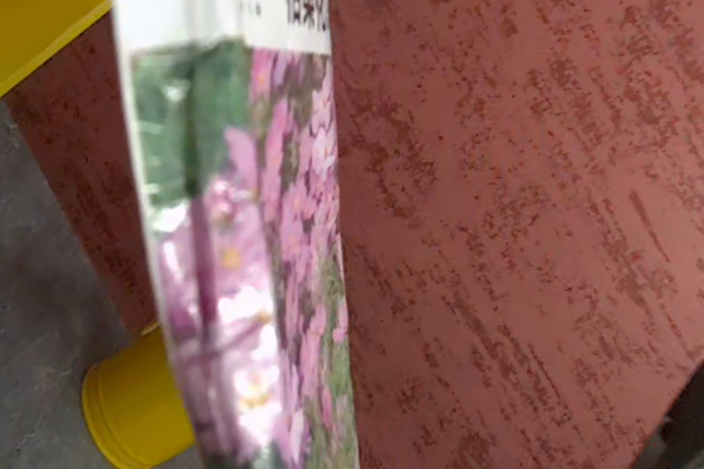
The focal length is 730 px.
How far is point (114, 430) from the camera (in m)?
0.563
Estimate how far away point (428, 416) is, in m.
0.698
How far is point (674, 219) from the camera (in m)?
0.621
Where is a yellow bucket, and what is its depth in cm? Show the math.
Location: (136, 417)
Edge pixels: (116, 353), (152, 467)
Apparent span = √((152 - 116)² + (467 - 353)²) = 120 px
Physical span ≈ 8.8 cm
Depth = focal length · physical span / apparent span = 730 · 8.8 / 120 = 53.5 cm
